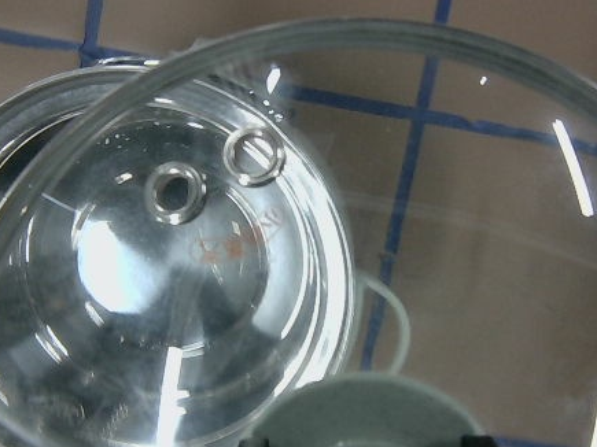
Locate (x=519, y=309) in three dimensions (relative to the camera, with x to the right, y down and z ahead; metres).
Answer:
(0.168, 0.065, 0.480)

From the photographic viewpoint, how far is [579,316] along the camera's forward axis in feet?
1.574

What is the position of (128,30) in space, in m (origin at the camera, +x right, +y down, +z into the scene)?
(-0.120, -0.136, 0.458)

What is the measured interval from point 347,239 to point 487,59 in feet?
0.585

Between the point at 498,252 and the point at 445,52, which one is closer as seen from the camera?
the point at 445,52

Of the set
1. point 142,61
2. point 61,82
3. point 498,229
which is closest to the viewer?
point 61,82

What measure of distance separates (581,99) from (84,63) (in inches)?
14.29

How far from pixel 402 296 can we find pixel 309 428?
34.0 centimetres

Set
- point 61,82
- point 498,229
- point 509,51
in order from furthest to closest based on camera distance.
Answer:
point 498,229, point 61,82, point 509,51

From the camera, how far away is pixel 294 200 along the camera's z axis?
0.368m

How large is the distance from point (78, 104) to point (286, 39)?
0.181 meters

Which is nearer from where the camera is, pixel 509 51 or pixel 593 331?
pixel 509 51

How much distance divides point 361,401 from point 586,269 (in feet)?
1.248

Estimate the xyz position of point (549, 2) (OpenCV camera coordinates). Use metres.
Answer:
(0.178, -0.157, 0.452)

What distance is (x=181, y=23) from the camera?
1.500 feet

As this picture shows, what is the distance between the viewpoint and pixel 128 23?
0.458 metres

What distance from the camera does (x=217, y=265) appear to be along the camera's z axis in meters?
0.379

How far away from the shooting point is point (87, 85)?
34.2 cm

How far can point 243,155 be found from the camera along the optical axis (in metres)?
0.352

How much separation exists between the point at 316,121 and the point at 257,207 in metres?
0.121

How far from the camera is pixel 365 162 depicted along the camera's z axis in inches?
18.45

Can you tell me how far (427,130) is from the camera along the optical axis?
46.5 centimetres

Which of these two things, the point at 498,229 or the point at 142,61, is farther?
the point at 498,229
